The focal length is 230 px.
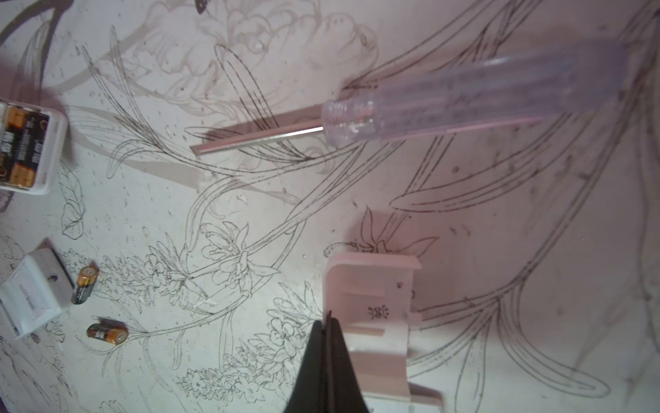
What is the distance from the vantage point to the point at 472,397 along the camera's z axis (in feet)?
0.317

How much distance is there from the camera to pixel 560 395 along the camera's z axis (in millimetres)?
84

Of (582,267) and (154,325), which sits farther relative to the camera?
(154,325)

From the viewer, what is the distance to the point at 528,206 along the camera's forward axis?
0.246ft

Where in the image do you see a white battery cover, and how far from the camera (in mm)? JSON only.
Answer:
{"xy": [371, 297], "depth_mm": 96}

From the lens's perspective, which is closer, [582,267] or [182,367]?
[582,267]

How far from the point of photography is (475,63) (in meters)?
0.072

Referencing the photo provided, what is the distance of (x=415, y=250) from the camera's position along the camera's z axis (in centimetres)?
9.1

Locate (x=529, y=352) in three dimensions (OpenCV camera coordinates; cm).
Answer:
(7.5, 5.2, 8.5)

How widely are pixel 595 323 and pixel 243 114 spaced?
14.8 cm

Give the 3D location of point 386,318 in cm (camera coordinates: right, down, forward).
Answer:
(2.6, 4.6, 9.7)

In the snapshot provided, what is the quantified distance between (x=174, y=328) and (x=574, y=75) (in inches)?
9.29

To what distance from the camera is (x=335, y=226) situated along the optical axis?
4.01 inches

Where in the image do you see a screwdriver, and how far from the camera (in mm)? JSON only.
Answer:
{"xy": [428, 107], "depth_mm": 79}

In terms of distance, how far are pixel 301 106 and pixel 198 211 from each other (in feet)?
0.269

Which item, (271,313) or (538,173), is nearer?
(538,173)

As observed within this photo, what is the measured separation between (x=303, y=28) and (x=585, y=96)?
90 millimetres

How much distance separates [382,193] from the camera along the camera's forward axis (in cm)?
9.1

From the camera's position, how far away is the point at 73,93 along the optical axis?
14.8 centimetres
